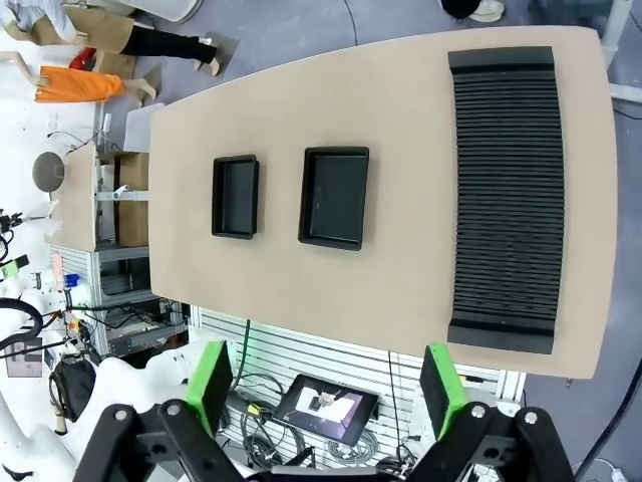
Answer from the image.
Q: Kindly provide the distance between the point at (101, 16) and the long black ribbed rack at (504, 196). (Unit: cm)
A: 194.3 centimetres
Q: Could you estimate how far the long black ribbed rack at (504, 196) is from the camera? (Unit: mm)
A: 514 millimetres
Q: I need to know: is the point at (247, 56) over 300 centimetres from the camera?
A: no
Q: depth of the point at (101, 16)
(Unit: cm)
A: 128.9 centimetres
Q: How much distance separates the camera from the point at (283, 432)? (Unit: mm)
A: 1023 millimetres
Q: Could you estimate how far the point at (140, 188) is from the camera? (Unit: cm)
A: 204.5 centimetres
